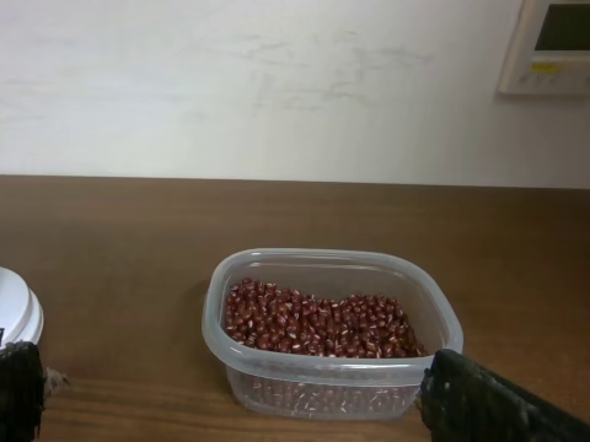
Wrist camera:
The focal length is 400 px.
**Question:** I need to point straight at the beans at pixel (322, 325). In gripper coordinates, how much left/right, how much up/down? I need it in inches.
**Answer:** right by 2.3in, down by 4.5in

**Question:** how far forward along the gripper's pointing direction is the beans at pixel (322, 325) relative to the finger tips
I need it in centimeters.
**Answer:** approximately 15.3cm

